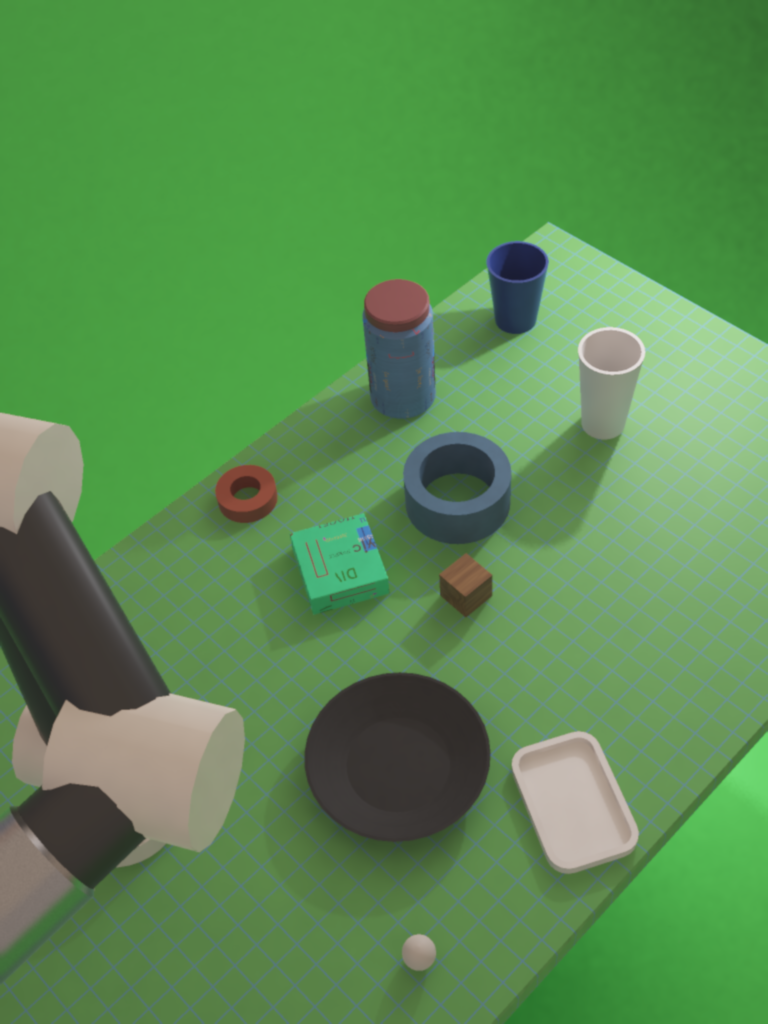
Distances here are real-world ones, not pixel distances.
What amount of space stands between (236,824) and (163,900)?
0.087 m

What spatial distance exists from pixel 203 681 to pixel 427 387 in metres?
0.398

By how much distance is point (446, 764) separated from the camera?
1.116 m

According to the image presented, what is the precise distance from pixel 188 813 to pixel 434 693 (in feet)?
1.537

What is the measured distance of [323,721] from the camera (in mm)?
1130

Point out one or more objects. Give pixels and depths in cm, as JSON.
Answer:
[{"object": "ball", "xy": [418, 952], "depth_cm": 99.4}]

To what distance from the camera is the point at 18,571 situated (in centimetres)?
74.2

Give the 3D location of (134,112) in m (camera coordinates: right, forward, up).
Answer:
(-0.568, 2.876, 0.910)

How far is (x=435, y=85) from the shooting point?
2.871 meters

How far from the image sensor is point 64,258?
257.7 cm

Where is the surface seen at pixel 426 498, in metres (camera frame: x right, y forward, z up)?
(0.042, 1.246, 0.013)

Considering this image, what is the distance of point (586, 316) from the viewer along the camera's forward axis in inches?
57.40

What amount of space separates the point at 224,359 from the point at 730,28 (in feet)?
4.925

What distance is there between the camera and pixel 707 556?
1242 mm

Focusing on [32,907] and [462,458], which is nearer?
[32,907]

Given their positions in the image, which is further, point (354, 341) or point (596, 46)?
point (596, 46)

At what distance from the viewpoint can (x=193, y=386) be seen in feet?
7.648
